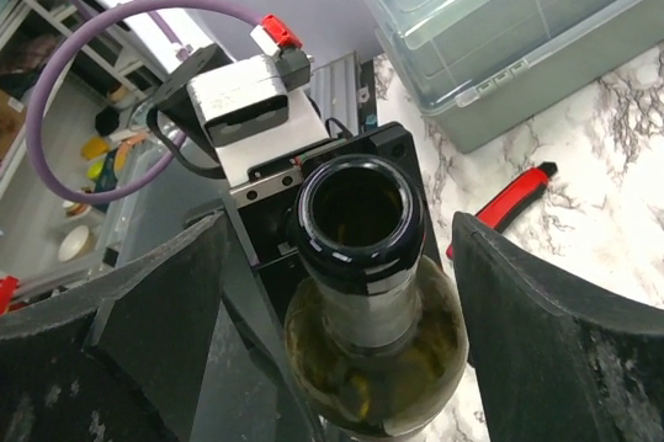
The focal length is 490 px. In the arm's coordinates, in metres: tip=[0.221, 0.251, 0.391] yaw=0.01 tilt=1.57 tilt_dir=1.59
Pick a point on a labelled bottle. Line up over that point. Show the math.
Labelled bottle: pixel (376, 344)
Going straight down, the gripper lands at: (554, 437)
Error right in the image: about -0.001 m
Error up in the image: about -0.029 m (measured in the arm's xy plane; from this camera angle, the point appears above the landing spot)
Image right, in the arm's axes = (cos(yaw), sin(yaw)) = (cos(0.01), sin(0.01)) = (1.000, 0.010)
Image up, in the arm's axes = (-sin(yaw), cos(yaw)) = (-0.010, 1.000)
Move = error right * image right + error up * image up = -0.001 * (1.000, 0.010) + (-0.029) * (-0.010, 1.000) = (-0.001, -0.029) m
Goal = tip + move = (0.221, 0.251) + (-0.001, -0.029) = (0.220, 0.222) m
Length of the move = sqrt((-0.001)^2 + (-0.029)^2) = 0.029 m
Already lined up (within 0.02 m)? 0.029 >= 0.02, so no
